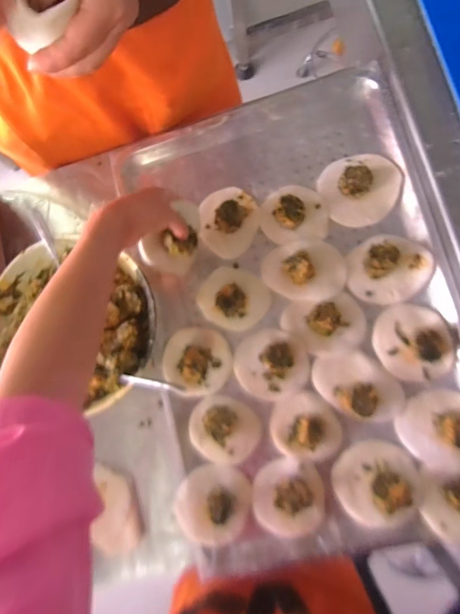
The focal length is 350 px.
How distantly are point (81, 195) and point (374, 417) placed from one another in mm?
516

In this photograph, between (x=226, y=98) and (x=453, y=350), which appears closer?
(x=453, y=350)

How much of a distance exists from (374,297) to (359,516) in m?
0.262

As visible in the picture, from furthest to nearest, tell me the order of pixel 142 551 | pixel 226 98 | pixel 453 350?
pixel 226 98, pixel 142 551, pixel 453 350

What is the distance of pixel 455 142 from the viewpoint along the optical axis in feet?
1.365

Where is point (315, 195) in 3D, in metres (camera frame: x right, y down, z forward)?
(0.113, -0.148, 0.457)

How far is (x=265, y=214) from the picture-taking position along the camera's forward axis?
0.463 m

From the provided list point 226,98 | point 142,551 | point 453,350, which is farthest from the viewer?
point 226,98

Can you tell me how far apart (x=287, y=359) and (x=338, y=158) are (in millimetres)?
279

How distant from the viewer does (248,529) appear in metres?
0.426

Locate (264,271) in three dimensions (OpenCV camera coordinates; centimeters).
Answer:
(4.6, -4.7, 46.1)

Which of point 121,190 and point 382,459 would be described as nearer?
point 382,459

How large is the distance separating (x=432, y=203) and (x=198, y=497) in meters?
0.460

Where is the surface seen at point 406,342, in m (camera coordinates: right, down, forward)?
(0.218, 0.044, 0.426)

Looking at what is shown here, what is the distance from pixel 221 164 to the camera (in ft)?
1.582

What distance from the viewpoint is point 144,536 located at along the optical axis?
1.510ft

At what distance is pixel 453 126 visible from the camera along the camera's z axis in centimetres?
42.0

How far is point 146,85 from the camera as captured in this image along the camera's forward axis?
43.1cm

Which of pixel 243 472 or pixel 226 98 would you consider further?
pixel 226 98

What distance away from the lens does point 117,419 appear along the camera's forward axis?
0.460 meters

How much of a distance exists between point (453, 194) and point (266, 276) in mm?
239

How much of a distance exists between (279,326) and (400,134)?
0.953 ft

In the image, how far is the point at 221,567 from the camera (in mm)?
418
